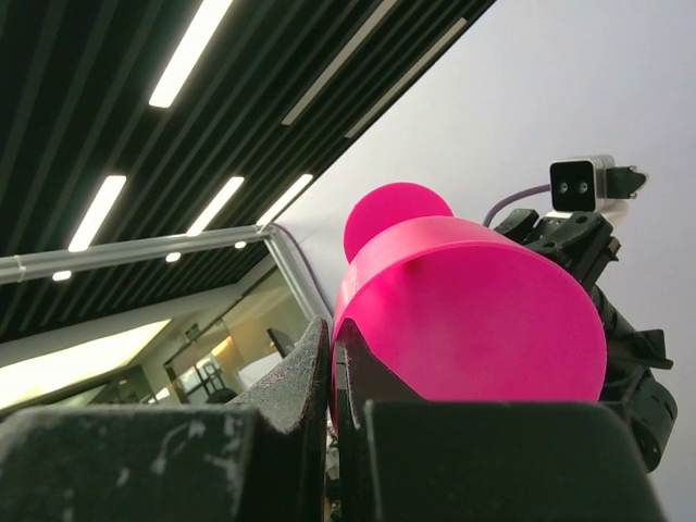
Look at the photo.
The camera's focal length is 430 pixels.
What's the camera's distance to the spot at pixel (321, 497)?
Approx. 0.2 ft.

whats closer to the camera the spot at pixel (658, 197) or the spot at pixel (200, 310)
The spot at pixel (658, 197).

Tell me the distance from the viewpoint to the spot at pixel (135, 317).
Approx. 14.4 ft.

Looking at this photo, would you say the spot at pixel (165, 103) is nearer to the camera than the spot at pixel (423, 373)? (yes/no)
No.

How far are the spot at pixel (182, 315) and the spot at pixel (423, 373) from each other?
Approx. 16.4 ft.

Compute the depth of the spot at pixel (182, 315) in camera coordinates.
Approx. 15.6 ft.

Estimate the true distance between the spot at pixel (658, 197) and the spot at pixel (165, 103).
Approx. 7.0 ft.

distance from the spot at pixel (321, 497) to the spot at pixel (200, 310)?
Approx. 17.0 ft.

